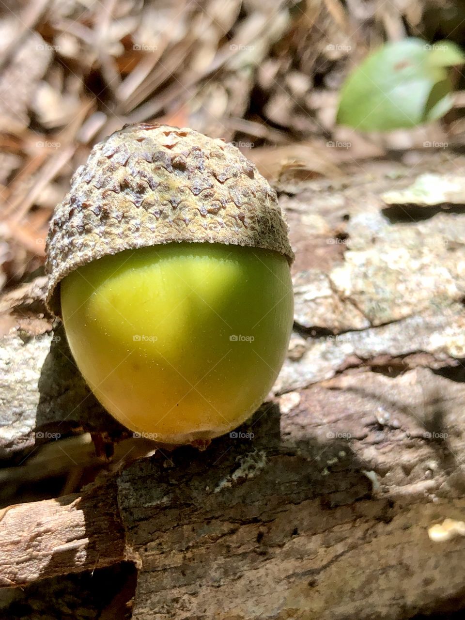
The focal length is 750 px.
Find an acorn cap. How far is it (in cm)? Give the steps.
Location: (161, 199)
Edge pixels: (51, 220), (268, 185)
Apparent span = √((268 - 51)² + (220 - 185)²) = 220 px
Actual span ≈ 1.8 cm
Depth = focal length · actual span / apparent span = 750 · 1.8 / 220 = 6.1 cm
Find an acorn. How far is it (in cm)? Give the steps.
Location: (172, 282)
Edge pixels: (145, 123), (197, 438)
Apparent span = √((197 - 145)² + (438 - 123)²) = 319 px
Actual span ≈ 2.6 cm
Depth = focal length · actual span / apparent span = 750 · 2.6 / 319 = 6.1 cm
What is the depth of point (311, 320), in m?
0.079
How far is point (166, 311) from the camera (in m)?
0.058
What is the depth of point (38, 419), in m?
0.074
